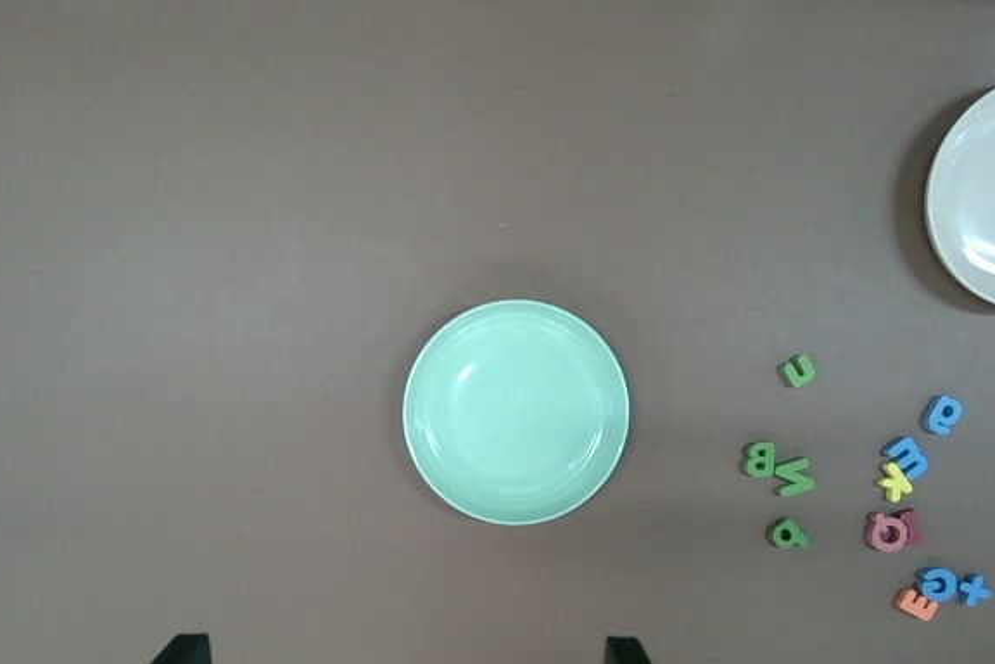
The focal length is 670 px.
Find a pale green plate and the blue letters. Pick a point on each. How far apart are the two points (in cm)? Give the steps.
Pale green plate: at (513, 412), depth ≈ 61.3 cm
Blue letters: at (906, 459), depth ≈ 61.0 cm
Gap across the image ≈ 36.3 cm
Depth gap = 61.3 - 61.0 = 0.3 cm
Total distance = √(gap across the image² + depth gap²) = √(36.3² + 0.3²) = 36.3 cm
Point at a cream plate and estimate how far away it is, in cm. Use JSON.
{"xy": [971, 189], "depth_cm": 58.4}
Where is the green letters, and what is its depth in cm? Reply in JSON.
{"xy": [795, 478], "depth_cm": 61.3}
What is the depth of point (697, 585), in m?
0.630
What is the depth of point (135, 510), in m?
0.635
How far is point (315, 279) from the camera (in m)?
0.611
